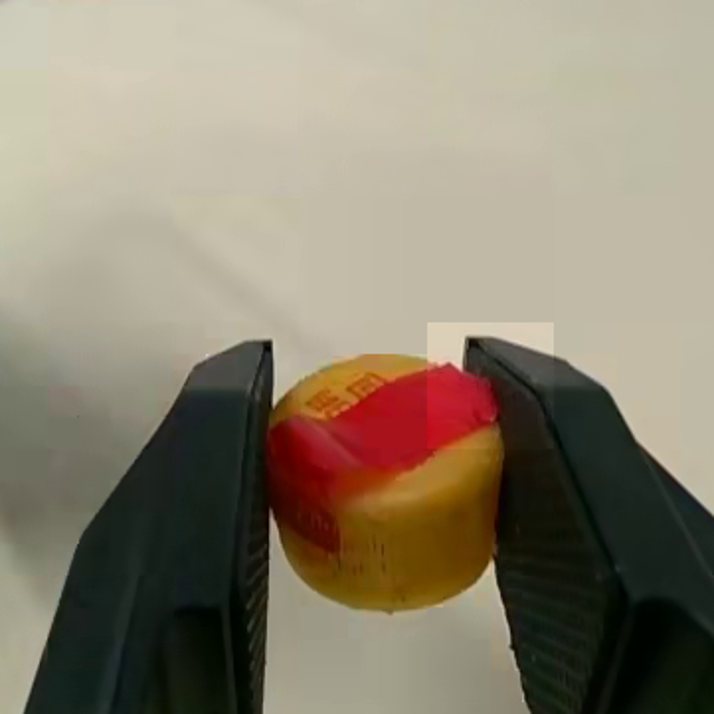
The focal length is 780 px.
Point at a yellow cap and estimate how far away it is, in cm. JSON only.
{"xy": [384, 479], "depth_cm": 7.6}
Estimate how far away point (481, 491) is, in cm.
7.9
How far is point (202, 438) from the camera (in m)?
0.072
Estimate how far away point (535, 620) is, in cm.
7.3
